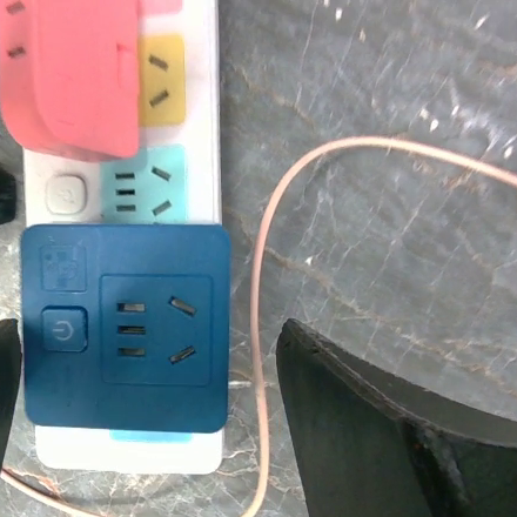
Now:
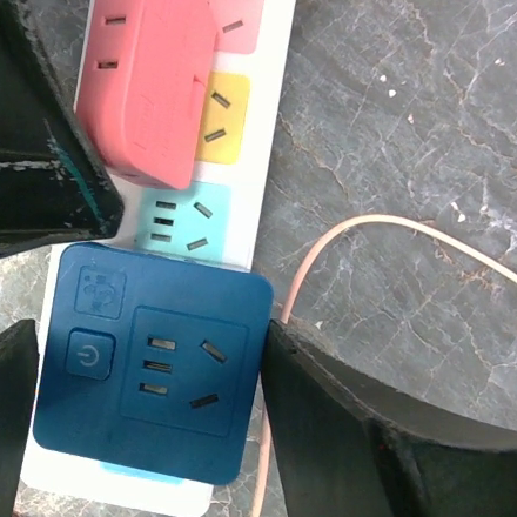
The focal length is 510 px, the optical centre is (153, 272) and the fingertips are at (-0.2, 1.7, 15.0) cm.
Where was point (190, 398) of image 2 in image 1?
[168, 355]
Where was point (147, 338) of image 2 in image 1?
[117, 305]
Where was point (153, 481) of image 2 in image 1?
[163, 442]
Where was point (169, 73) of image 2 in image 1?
[86, 47]
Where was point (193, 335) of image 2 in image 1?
[159, 294]
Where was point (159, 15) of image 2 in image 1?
out of view
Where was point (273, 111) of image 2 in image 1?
[211, 61]
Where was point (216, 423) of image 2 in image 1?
[197, 374]
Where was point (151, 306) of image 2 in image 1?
[114, 273]
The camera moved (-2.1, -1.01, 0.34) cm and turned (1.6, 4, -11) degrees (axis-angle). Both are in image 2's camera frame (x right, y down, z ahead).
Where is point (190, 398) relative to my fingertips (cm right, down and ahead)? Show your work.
Match in image 1: (168, 355)
Lens distortion: small
Corrected for the turn = (168, 355) rotated by (-1.6, -4, 11) degrees = (115, 368)
Disparity in x = 115 − 190 = -75 px
Pixels from centre = 115 − 153 = -38 px
Depth = (focal length × move right − pixels from centre × move ahead) ÷ disparity = (510 × (-2.1) − (-38) × 0.34) ÷ (-75) = (-1071 − (-12.92)) ÷ (-75) = -1058.08 ÷ (-75) = 14.1 cm
Right of the camera = (x − centre x) × depth ÷ focal length = (190 − 153) × 14.1 ÷ 510 = 1.0 cm
Down from the camera = (y − centre y) × depth ÷ focal length = (398 − 272) × 14.1 ÷ 510 = 3.5 cm
From the fingertips = (right, down, depth) − fingertips = (1.0, 3.5, 14.1) − (-0.2, 1.7, 15.0) = (1.2, 1.8, -0.9) cm
Would the fingertips close on that exact spot? yes
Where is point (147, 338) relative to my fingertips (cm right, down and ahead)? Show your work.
Match in image 1: (117, 305)
Lens distortion: small
Corrected for the turn = (117, 305) rotated by (-1.6, -4, 11) degrees = (74, 309)
Disparity in x = 74 − 147 = -73 px
Pixels from centre = 74 − 153 = -79 px
Depth = (focal length × move right − pixels from centre × move ahead) ÷ disparity = (510 × (-2.1) − (-79) × 0.34) ÷ (-73) = (-1071 − (-26.86)) ÷ (-73) = -1044.14 ÷ (-73) = 14.3 cm
Right of the camera = (x − centre x) × depth ÷ focal length = (147 − 153) × 14.3 ÷ 510 = -0.2 cm
Down from the camera = (y − centre y) × depth ÷ focal length = (338 − 272) × 14.3 ÷ 510 = 1.9 cm
From the fingertips = (right, down, depth) − fingertips = (-0.2, 1.9, 14.3) − (-0.2, 1.7, 15.0) = (0.0, 0.2, -0.7) cm
Would the fingertips close on that exact spot? yes
